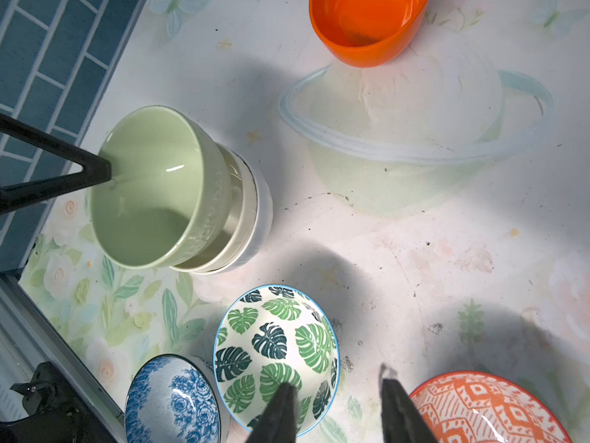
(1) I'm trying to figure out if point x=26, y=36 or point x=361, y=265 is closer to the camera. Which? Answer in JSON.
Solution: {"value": "point x=361, y=265"}
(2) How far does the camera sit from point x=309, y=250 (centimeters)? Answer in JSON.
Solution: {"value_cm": 29.4}
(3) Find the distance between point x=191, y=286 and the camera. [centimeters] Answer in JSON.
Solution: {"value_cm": 35.2}
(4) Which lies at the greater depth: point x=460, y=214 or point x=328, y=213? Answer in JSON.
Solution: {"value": "point x=328, y=213"}
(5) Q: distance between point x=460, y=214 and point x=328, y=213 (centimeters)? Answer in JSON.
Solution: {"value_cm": 13.0}
